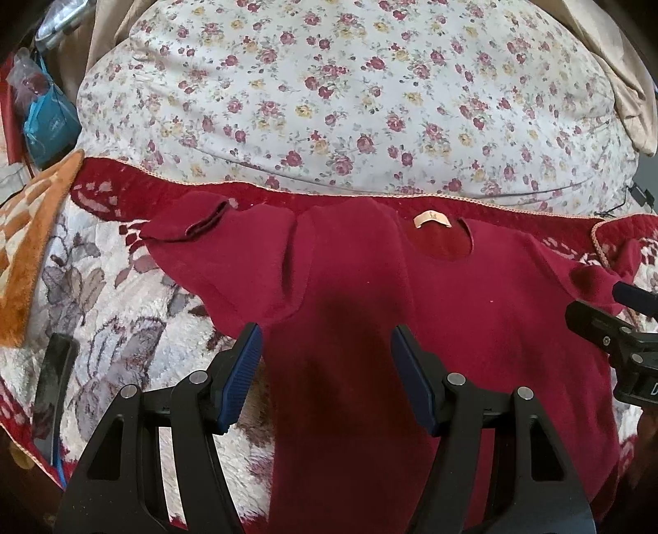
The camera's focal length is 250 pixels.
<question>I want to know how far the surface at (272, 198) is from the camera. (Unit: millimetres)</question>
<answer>Approx. 359 millimetres.</answer>
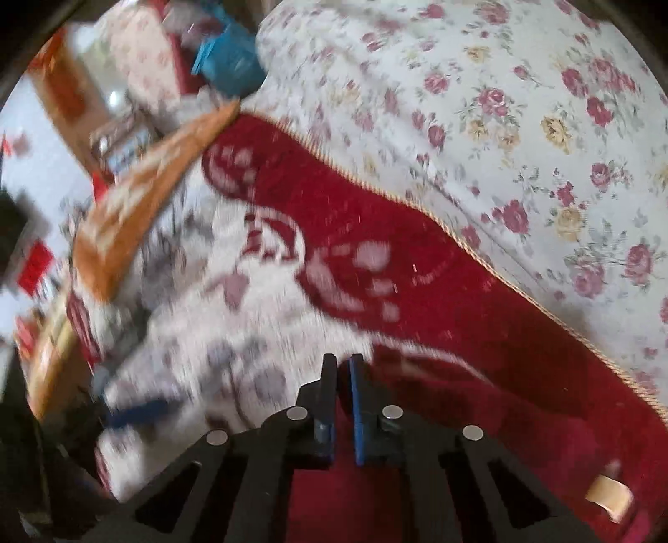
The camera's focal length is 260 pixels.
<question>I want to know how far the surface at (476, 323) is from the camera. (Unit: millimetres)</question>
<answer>Approx. 165 millimetres.</answer>
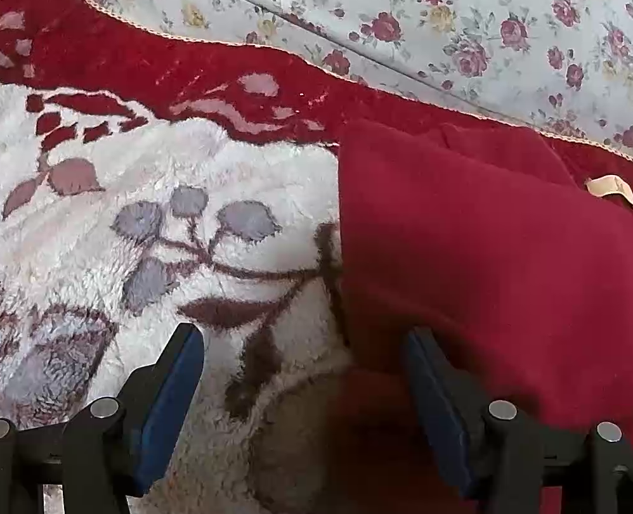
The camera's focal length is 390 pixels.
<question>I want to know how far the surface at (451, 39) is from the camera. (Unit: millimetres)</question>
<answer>Approx. 270 millimetres.</answer>
